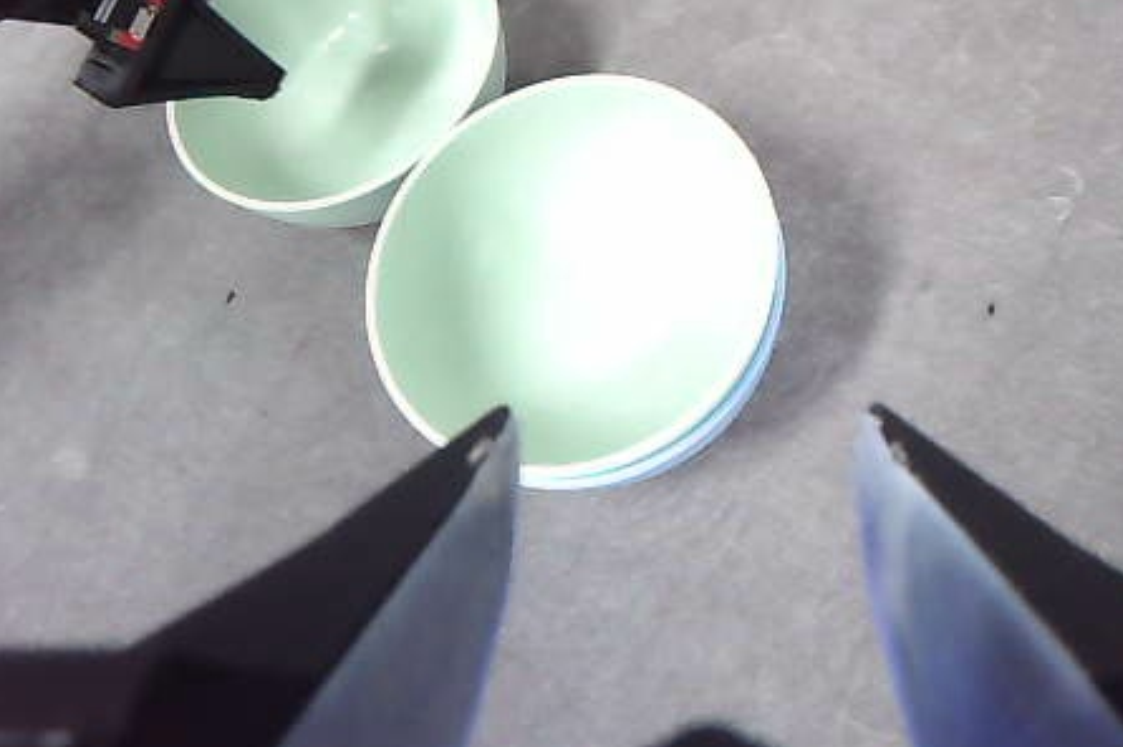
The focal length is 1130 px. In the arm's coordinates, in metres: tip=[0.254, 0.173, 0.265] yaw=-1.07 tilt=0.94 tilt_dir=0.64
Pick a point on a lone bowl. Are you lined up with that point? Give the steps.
Lone bowl: pixel (357, 69)
Going straight down, the gripper lands at: (834, 732)
Offset right in the picture ~ -0.193 m
Offset up in the picture ~ 0.270 m
Picture right, in the arm's axes = (cos(yaw), sin(yaw)) = (cos(-1.07), sin(-1.07)) = (0.480, -0.877)
Picture up, in the arm's axes = (-sin(yaw), cos(yaw)) = (0.877, 0.480)
Move = offset right * picture right + offset up * picture up = -0.193 * (0.480, -0.877) + 0.270 * (0.877, 0.480) = (0.144, 0.299) m
Goal = tip + move = (0.254, 0.173) + (0.144, 0.299) = (0.398, 0.472) m
Distance to move = sqrt(0.144**2 + 0.299**2) = 0.332 m
Lined up (within 0.02 m)? 0.332 >= 0.02, so no
